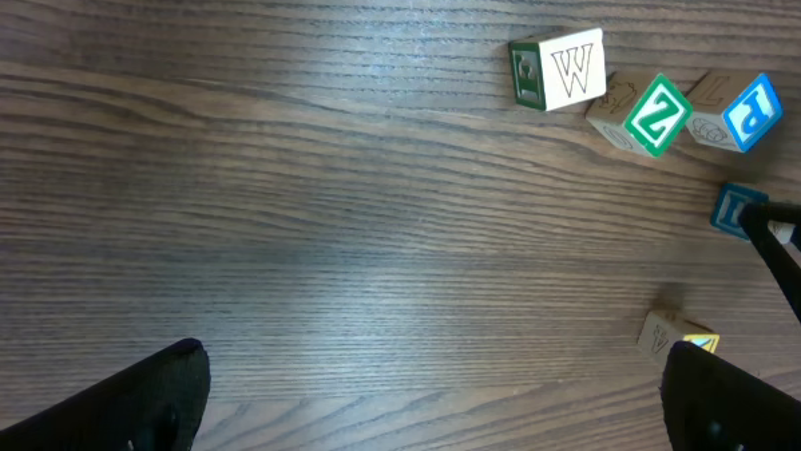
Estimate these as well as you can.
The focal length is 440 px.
To line up with the blue block @ 738,196, the gripper must shift right.
Only counting the approach direction, the blue block @ 738,196 is forward of the fingertip plane by 166 millimeters.
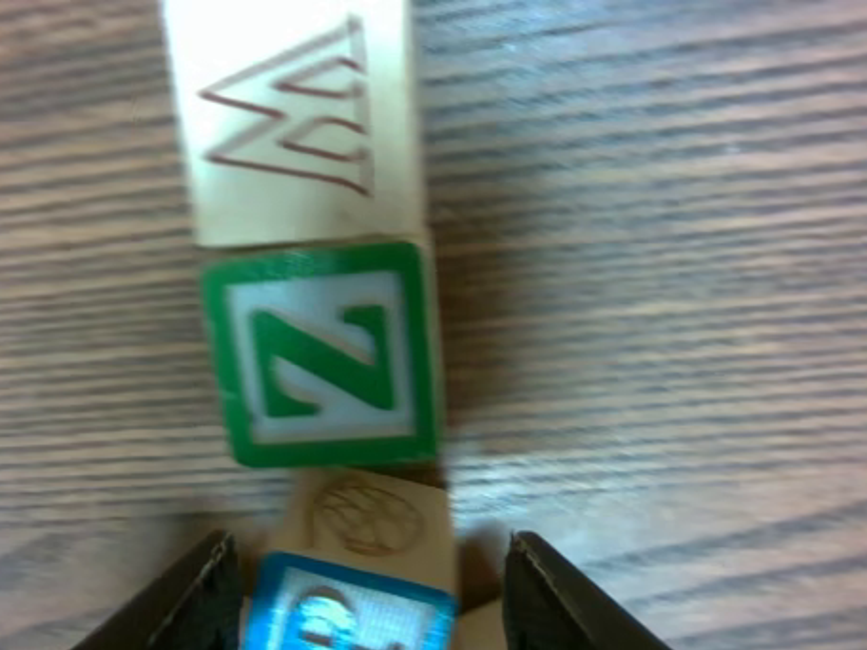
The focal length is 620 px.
Only counting the approach direction, the whitish block @ 291,67 is forward of the fingertip plane by 8 millimeters.
